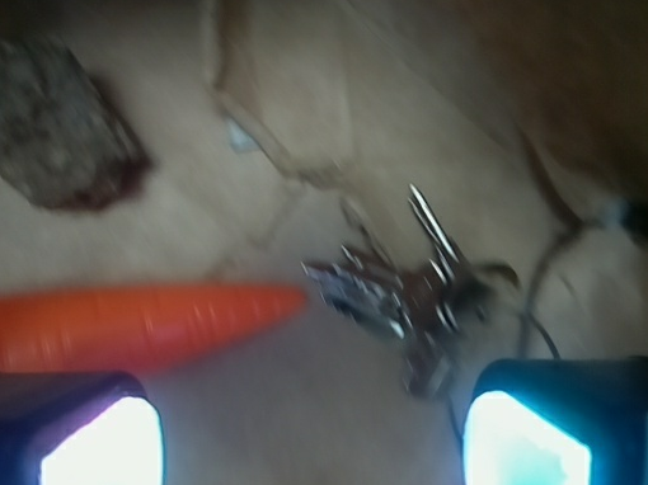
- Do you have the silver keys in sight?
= yep
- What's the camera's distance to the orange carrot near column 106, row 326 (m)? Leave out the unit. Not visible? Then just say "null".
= 0.095
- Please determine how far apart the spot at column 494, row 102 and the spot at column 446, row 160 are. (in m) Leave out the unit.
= 0.026
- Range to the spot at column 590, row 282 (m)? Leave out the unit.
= 0.135
